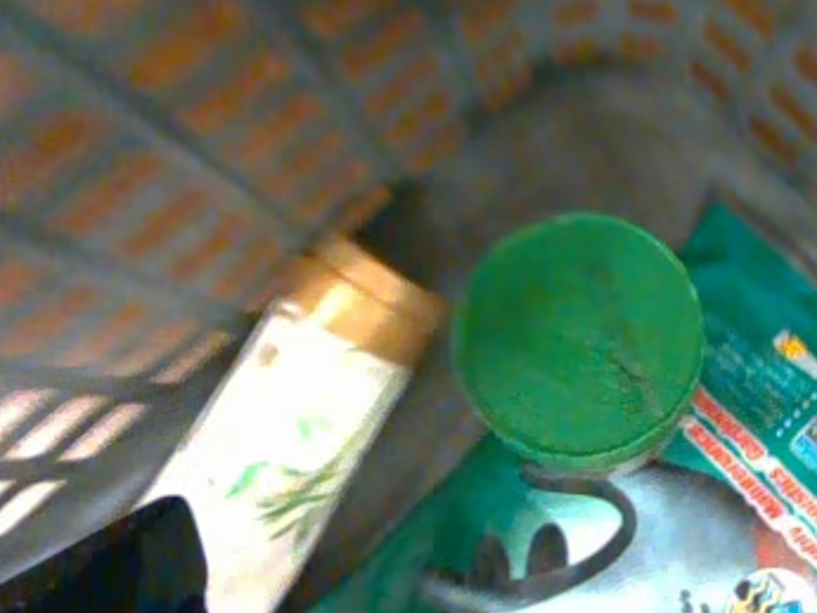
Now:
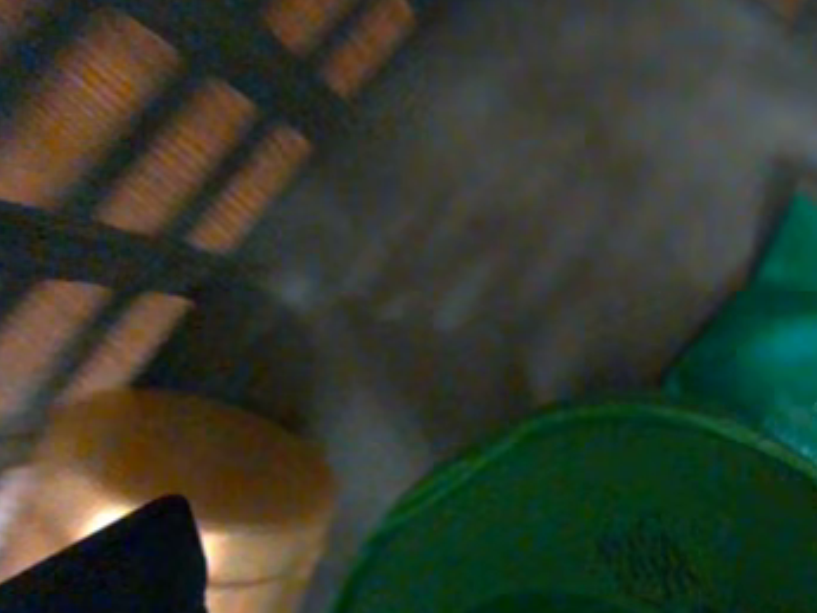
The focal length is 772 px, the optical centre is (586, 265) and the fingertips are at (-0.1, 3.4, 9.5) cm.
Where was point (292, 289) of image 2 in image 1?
[436, 209]
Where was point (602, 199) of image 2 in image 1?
[610, 192]
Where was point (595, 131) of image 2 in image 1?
[611, 154]
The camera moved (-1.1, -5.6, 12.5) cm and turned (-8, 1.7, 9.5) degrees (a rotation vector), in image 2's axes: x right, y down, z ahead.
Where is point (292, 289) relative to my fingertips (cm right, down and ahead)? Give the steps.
In image 1: (436, 209)
Lens distortion: small
Without the rotation = (436, 209) rotated by (8, -1.7, -9.5) degrees = (393, 127)
Disparity in y = 127 - 289 = -162 px
Pixels from centre = 127 - 265 = -138 px
Depth = (focal length * move down - pixels from centre * move ahead) / disparity = (772 * (-5.6) - (-138) * 12.5) / (-162) = (-4323.2 - (-1725)) / (-162) = -2598.2 / (-162) = 16.0 cm
Right of the camera = (x - centre x) * depth / focal length = (292 - 586) * 16.0 / 772 = -6.1 cm
Down from the camera = (y - centre y) * depth / focal length = (289 - 265) * 16.0 / 772 = 0.5 cm
From the fingertips = (right, down, depth) - fingertips = (-6.1, 0.5, 16.0) - (-0.1, 3.4, 9.5) = (-6.0, -2.9, 6.5) cm
Would the fingertips close on that exact spot? no
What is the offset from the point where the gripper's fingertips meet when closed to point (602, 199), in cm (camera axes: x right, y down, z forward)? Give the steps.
In image 1: (610, 192)
Lens distortion: small
Without the rotation = (610, 192) rotated by (8, -1.7, -9.5) degrees = (566, 80)
Disparity in y = 80 - 199 = -119 px
Pixels from centre = 80 - 265 = -185 px
Depth = (focal length * move down - pixels from centre * move ahead) / disparity = (772 * (-5.6) - (-185) * 12.5) / (-119) = (-4323.2 - (-2312.5)) / (-119) = -2010.7 / (-119) = 16.9 cm
Right of the camera = (x - centre x) * depth / focal length = (602 - 586) * 16.9 / 772 = 0.4 cm
Down from the camera = (y - centre y) * depth / focal length = (199 - 265) * 16.9 / 772 = -1.4 cm
From the fingertips = (right, down, depth) - fingertips = (0.4, -1.4, 16.9) - (-0.1, 3.4, 9.5) = (0.5, -4.8, 7.4) cm
Would the fingertips close on that exact spot? no
